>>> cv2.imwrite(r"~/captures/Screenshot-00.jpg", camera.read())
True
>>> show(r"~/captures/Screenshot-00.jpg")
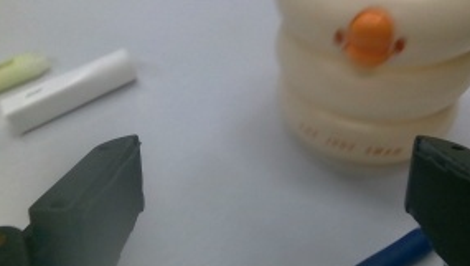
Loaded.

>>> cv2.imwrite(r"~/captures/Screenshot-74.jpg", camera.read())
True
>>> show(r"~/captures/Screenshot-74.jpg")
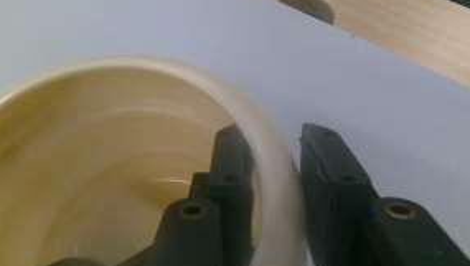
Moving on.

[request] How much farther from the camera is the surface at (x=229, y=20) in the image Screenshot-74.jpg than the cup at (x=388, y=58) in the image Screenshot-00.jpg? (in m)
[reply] 0.110 meters
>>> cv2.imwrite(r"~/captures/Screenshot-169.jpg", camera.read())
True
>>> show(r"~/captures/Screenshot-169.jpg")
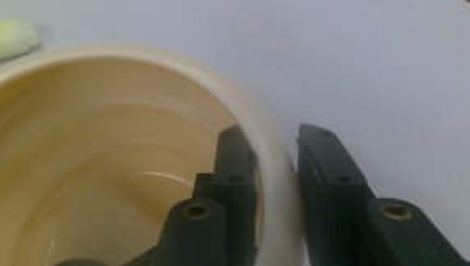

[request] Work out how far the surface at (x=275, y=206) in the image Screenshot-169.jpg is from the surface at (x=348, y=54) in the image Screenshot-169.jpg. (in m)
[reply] 0.183 meters
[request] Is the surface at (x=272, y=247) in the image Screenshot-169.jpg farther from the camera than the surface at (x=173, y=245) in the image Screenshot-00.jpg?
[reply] No
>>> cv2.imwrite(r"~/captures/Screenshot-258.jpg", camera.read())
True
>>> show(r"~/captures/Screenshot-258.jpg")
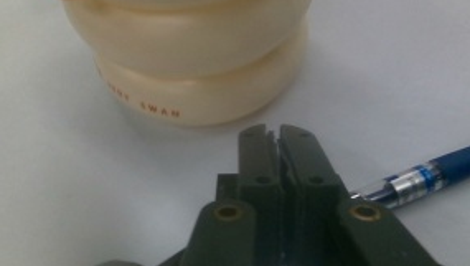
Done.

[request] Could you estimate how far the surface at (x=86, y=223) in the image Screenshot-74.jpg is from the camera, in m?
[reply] 0.165 meters
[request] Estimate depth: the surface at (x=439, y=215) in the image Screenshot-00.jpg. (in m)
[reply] 0.081 meters
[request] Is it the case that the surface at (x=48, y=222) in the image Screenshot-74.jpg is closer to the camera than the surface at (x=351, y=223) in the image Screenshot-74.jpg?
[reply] No
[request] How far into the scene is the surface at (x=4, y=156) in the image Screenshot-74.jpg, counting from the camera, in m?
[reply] 0.136 meters
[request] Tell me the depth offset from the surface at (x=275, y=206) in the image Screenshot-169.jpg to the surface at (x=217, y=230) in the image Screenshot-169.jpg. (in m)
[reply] -0.021 meters
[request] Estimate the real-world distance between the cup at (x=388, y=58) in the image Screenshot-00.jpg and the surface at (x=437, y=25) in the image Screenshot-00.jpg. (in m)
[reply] 0.020 meters
